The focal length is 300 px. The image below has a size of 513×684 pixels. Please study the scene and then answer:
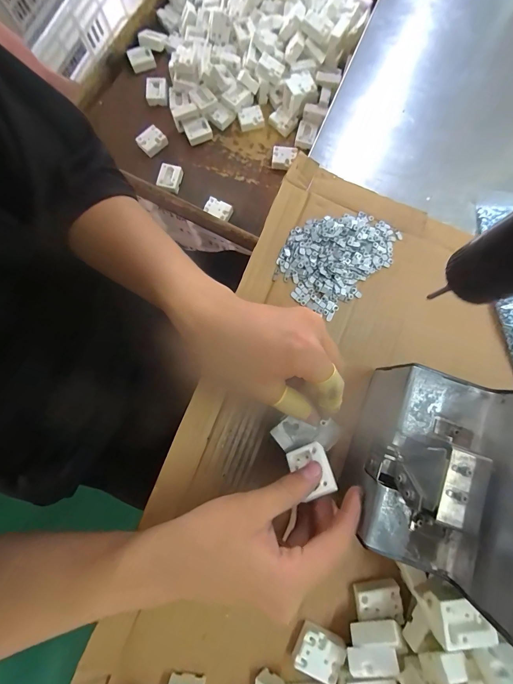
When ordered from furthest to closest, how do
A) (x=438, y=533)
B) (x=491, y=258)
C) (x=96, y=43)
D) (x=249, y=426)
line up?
(x=96, y=43)
(x=249, y=426)
(x=438, y=533)
(x=491, y=258)

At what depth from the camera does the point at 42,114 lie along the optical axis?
0.842 ft

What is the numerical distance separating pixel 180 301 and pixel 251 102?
40.6cm

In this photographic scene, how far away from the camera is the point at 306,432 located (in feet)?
0.848

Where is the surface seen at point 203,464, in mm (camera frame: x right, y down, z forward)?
(-45, 109, 275)

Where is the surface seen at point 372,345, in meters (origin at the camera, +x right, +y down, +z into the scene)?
(0.115, 0.004, 0.294)

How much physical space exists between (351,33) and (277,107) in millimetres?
137

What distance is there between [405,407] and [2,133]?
35.2cm

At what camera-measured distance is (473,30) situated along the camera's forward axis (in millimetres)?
349

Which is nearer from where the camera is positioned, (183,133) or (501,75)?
(501,75)

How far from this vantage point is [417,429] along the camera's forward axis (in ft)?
0.665

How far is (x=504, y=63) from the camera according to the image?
343 mm

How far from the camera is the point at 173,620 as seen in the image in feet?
0.878

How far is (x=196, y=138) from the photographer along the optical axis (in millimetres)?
457

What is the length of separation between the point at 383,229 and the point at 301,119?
27.8 cm

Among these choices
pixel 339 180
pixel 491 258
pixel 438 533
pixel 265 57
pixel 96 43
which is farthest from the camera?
pixel 96 43

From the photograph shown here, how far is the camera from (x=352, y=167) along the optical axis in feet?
1.060

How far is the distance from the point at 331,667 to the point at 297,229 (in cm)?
37.3

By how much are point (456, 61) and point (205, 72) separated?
1.092 ft

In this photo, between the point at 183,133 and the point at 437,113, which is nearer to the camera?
the point at 437,113

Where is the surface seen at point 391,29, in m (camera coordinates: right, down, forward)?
(0.163, -0.374, 0.351)

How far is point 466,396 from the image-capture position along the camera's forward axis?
0.671 ft

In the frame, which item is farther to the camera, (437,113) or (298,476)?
(437,113)
